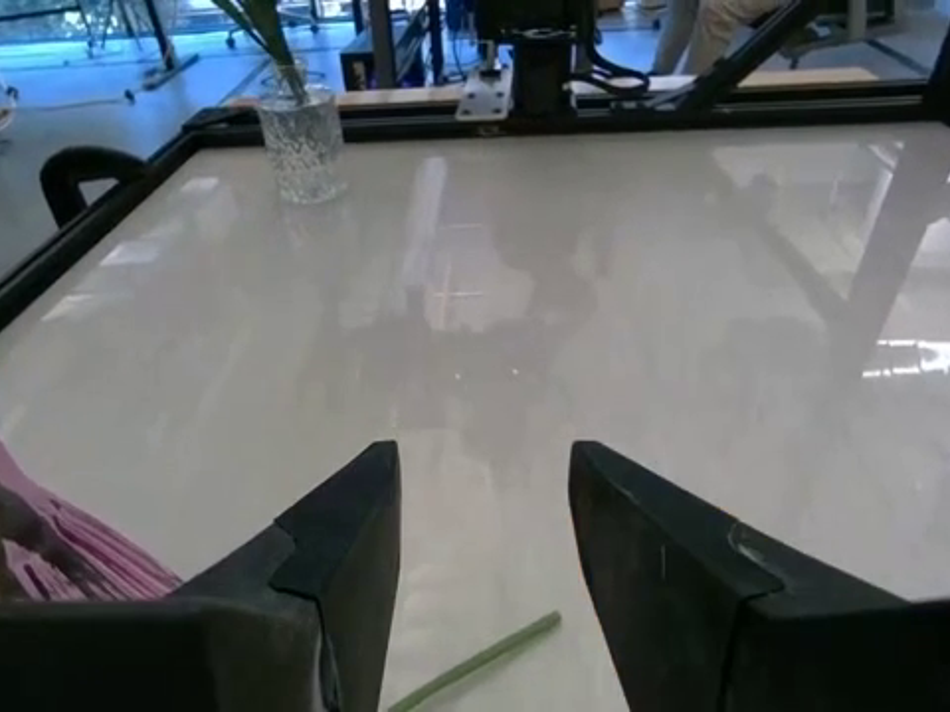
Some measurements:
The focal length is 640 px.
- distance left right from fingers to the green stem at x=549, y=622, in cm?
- Roughly 3.5 centimeters right for the green stem at x=549, y=622.
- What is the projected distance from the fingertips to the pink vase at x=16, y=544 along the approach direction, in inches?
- About 1.4 inches along the axis.
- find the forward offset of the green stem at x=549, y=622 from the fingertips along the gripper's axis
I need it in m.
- Around 0.093 meters to go.
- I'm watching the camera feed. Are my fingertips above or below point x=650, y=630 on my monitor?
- In the 2D image, the fingertips are above point x=650, y=630.
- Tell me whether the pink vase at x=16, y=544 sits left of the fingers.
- Yes
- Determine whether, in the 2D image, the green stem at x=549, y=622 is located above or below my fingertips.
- The green stem at x=549, y=622 appears below the fingertips in the 2D image.
